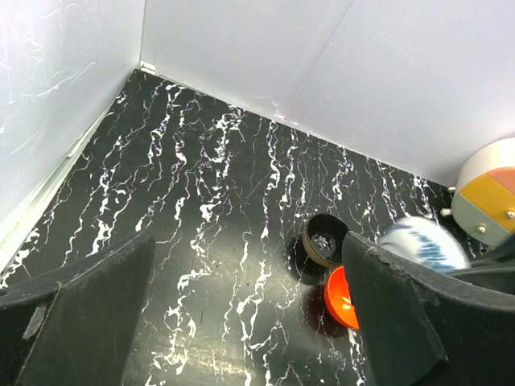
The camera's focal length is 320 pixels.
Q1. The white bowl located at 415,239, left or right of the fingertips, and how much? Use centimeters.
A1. right by 18.0

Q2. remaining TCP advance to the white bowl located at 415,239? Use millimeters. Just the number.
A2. 104

